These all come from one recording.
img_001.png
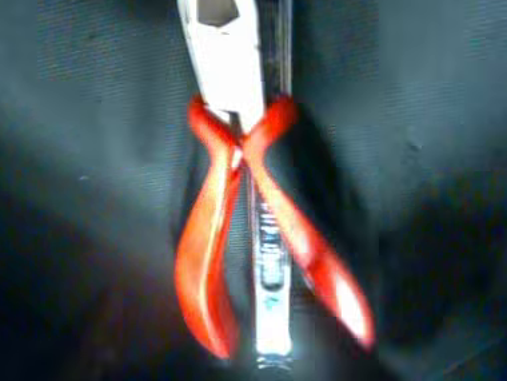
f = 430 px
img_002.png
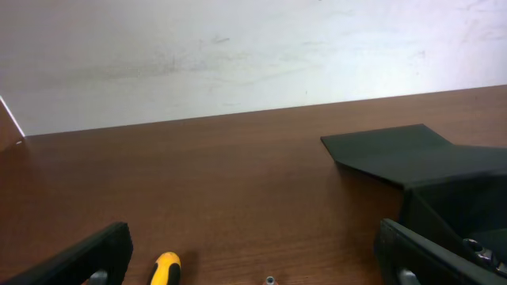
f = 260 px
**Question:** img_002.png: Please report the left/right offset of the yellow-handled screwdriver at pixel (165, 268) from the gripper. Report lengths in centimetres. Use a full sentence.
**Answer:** The lateral move that lines the hand up with the yellow-handled screwdriver at pixel (165, 268) is 8.3 centimetres left.

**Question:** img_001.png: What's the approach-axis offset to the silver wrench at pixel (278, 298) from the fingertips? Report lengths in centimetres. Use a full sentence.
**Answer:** The approach-axis offset between the TCP and the silver wrench at pixel (278, 298) is 2.2 centimetres.

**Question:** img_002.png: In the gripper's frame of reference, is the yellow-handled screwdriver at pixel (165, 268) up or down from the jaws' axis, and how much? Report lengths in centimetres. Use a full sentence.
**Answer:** Looking through the wrist camera, the vertical separation between the gripper's forward line and the yellow-handled screwdriver at pixel (165, 268) is 14.0 centimetres down.

